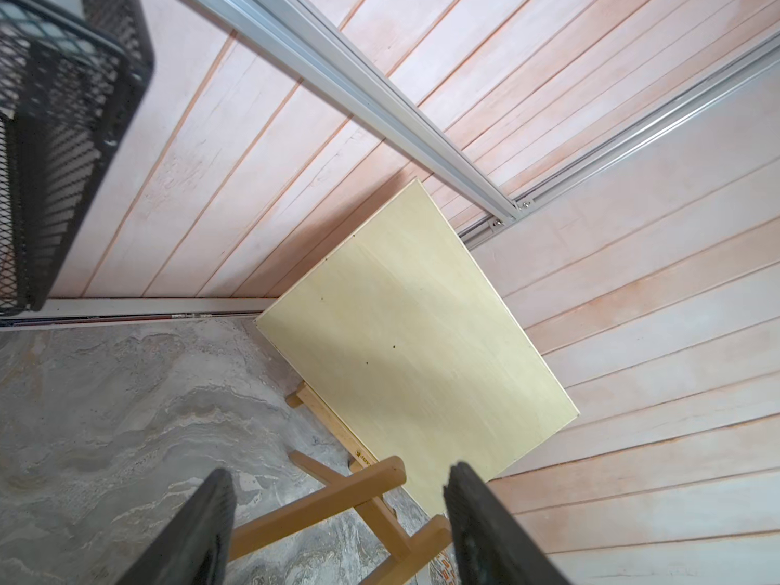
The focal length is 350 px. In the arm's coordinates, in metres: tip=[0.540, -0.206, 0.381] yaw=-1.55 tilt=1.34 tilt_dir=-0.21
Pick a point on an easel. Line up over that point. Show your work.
Easel: at (338, 501)
Where the gripper would land: below the image
Gap right in the image ≈ 0.149 m
Gap up in the image ≈ 0.049 m
Image right, in the arm's axes = (cos(yaw), sin(yaw)) = (cos(-1.55), sin(-1.55)) = (0.021, -1.000)
Image up, in the arm's axes = (-sin(yaw), cos(yaw)) = (1.000, 0.021)
Move = gap right × image right + gap up × image up = 0.149 × (0.021, -1.000) + 0.049 × (1.000, 0.021) = (0.052, -0.148) m
Goal = tip + move = (0.540, -0.206) + (0.052, -0.148) = (0.592, -0.354) m
Length of the move = √(0.052² + (-0.148)²) = 0.157 m
Lined up to begin with (within 0.02 m)? 0.157 ≥ 0.02, so no
